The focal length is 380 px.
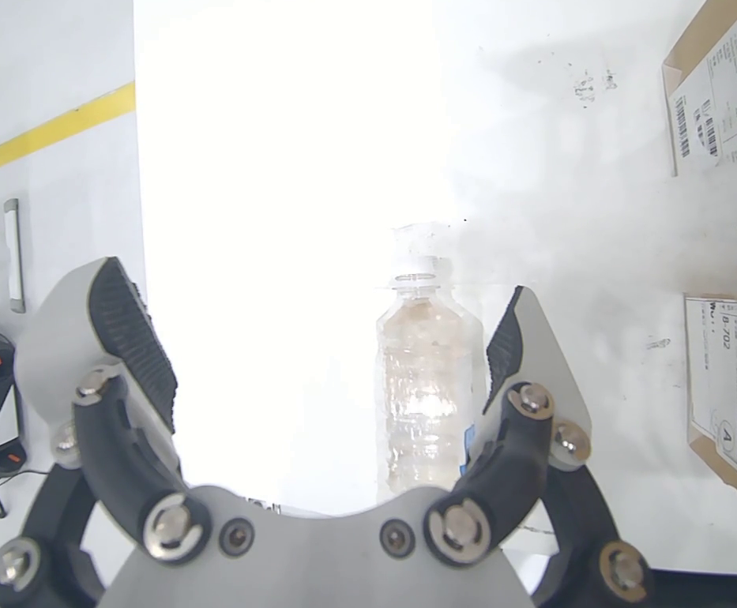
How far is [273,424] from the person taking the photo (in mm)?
340

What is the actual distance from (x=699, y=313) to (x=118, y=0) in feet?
5.632

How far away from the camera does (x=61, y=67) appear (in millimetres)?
1195

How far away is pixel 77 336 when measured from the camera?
0.279ft

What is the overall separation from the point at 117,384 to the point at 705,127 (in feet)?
0.866

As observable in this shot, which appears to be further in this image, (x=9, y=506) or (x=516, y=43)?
(x=9, y=506)

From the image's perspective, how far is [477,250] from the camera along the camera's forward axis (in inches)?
10.77

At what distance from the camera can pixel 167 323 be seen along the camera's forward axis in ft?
1.202

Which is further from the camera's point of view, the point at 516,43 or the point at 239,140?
the point at 239,140

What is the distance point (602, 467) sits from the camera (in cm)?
26.6

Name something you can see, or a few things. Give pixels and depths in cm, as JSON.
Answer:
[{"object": "bottle", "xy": [430, 386], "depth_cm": 29.4}]

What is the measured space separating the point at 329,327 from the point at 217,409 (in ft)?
0.481

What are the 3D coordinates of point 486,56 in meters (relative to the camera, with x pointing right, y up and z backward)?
(0.083, 0.172, -0.256)

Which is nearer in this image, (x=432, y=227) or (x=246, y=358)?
(x=432, y=227)

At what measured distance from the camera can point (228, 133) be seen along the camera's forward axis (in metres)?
0.324

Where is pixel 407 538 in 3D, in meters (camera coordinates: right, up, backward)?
(0.006, -0.038, -0.064)

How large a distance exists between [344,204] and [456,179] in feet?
0.283

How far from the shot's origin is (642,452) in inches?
10.15
